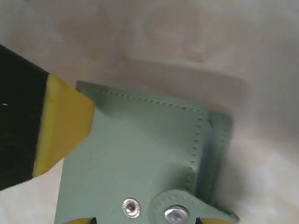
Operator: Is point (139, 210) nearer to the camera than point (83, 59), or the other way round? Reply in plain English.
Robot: Point (139, 210) is the nearer one.
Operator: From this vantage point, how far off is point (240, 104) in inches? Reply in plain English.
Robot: Maybe 5.7 inches.
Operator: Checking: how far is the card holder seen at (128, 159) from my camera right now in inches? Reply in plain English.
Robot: Roughly 5.6 inches from the viewpoint.
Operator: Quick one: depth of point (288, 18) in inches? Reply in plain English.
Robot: 5.4 inches, roughly.
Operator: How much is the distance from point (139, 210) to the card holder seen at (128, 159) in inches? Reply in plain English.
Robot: Approximately 0.9 inches.
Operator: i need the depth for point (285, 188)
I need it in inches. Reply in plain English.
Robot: I'd estimate 5.5 inches.
